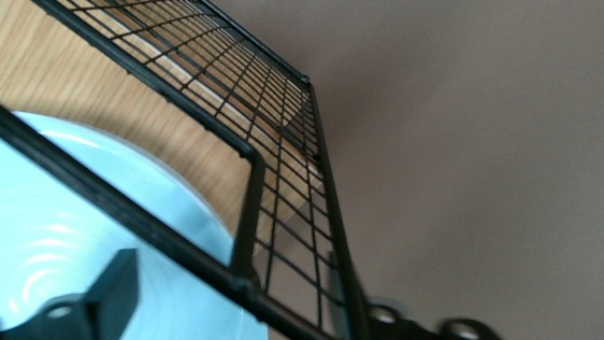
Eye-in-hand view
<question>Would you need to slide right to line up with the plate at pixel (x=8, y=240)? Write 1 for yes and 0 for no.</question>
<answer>0</answer>
